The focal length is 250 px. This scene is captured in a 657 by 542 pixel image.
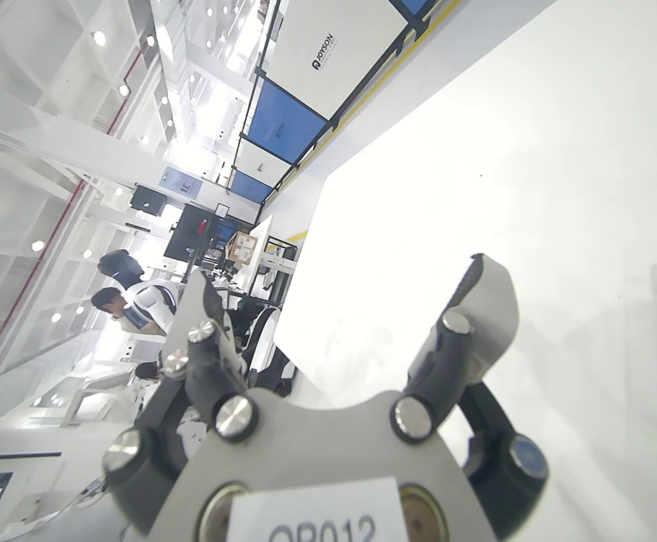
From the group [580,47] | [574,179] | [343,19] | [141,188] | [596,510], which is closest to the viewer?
[596,510]

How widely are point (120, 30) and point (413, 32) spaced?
6533 millimetres

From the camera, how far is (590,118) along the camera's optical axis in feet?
0.714

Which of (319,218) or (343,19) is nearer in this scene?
(319,218)

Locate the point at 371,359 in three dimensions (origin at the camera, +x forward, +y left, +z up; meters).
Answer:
(0.346, -0.058, -0.152)

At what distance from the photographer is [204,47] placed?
539.5 cm

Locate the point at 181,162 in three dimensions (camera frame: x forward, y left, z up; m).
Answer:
(5.828, 3.869, 2.434)

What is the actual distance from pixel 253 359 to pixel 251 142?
11.153 ft

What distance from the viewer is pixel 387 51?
211.8 centimetres

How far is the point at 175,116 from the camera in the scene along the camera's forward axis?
572.5cm

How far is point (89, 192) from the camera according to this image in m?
5.399

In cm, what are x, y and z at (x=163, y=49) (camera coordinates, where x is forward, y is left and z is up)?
(531.7, 396.7, 484.3)

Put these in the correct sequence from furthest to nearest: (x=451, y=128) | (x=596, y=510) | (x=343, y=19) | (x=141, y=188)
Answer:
(x=141, y=188), (x=343, y=19), (x=451, y=128), (x=596, y=510)

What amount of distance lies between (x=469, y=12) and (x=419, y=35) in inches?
21.13

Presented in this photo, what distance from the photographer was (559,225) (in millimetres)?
210

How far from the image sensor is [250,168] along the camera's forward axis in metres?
4.496

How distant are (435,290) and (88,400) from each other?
8.587m

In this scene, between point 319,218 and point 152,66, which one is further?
point 152,66

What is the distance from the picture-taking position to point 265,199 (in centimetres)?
549.0

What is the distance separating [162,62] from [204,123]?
1466 mm

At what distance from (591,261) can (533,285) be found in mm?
41

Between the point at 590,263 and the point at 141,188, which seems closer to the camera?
the point at 590,263

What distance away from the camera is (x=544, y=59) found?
0.900 ft
